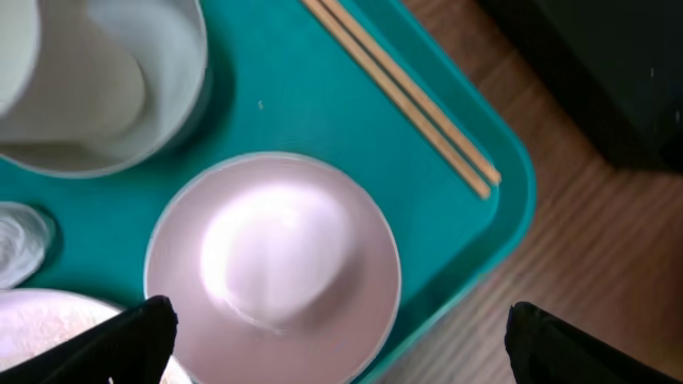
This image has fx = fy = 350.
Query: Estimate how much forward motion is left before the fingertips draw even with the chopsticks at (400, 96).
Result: 14.2 cm
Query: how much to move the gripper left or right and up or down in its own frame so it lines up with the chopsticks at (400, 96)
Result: 3.6 cm to the right and 3.3 cm up
